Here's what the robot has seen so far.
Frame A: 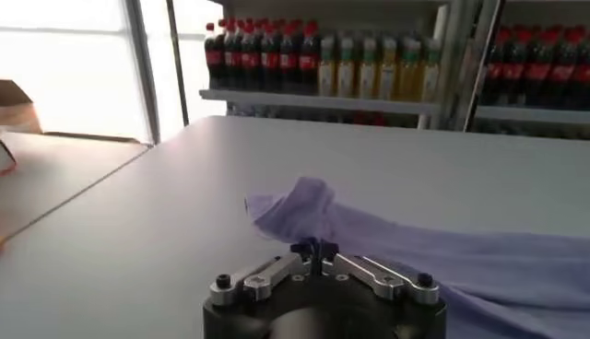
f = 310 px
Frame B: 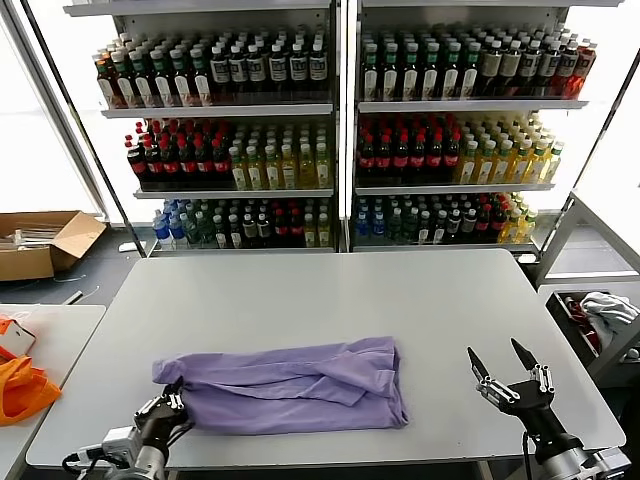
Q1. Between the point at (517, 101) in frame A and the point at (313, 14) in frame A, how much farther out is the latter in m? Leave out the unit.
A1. 0.26

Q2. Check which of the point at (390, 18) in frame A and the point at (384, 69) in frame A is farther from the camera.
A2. point at (390, 18) in frame A

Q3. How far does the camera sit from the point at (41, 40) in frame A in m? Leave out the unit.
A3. 1.87

